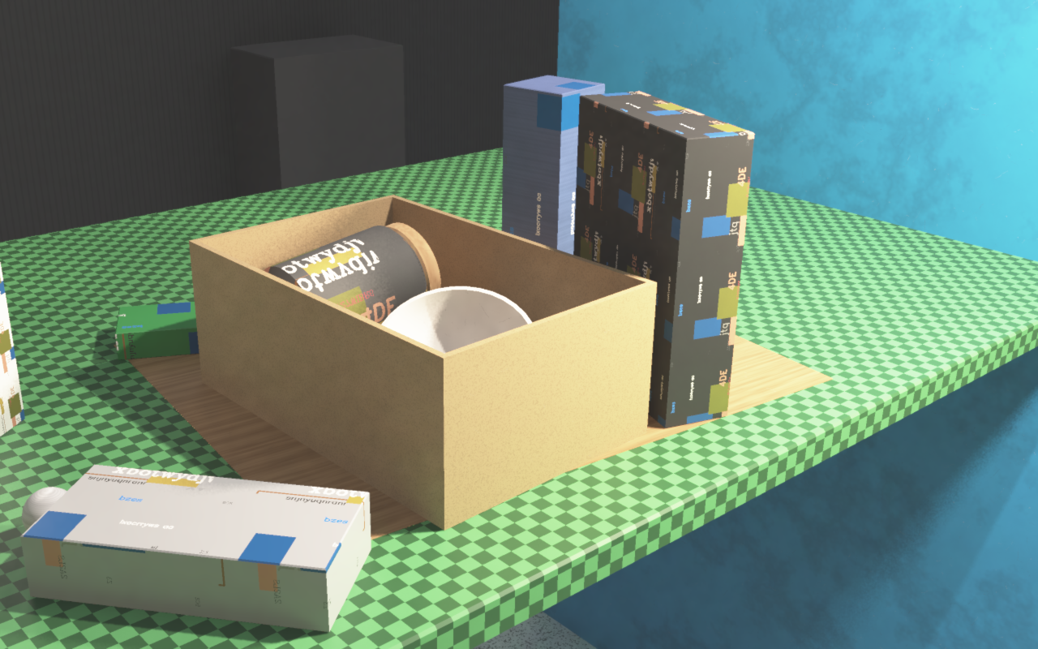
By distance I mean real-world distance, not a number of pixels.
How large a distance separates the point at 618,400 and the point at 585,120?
0.237m

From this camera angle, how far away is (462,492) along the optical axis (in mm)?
738

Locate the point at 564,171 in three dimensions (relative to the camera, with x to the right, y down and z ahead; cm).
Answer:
(4.4, -14.6, 110.5)

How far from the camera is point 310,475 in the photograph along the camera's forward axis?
0.797 m

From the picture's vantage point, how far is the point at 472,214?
138.4 centimetres

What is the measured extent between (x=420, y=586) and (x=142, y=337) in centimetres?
41.2

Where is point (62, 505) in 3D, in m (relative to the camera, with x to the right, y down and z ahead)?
(-0.268, 0.106, 0.677)

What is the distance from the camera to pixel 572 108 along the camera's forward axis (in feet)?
3.571

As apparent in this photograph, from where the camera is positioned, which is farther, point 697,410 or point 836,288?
point 836,288

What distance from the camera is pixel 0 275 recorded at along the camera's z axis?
0.822 metres

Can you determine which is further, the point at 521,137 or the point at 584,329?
the point at 521,137

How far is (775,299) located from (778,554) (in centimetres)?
63.2

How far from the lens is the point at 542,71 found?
5114 mm

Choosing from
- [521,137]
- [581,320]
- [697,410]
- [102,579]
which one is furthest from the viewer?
[521,137]

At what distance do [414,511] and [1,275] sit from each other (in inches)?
13.65

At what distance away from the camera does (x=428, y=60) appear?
4.526m

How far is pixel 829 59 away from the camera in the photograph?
1.393m

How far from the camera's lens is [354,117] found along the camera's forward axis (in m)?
3.851

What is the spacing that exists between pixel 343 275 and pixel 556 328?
0.649 feet

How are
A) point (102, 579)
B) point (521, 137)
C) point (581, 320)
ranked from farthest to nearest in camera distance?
point (521, 137)
point (581, 320)
point (102, 579)

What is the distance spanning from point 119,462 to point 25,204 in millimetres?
2824

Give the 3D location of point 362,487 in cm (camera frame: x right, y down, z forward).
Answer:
(-10.7, 11.1, 78.3)

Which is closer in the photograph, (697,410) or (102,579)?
(102,579)
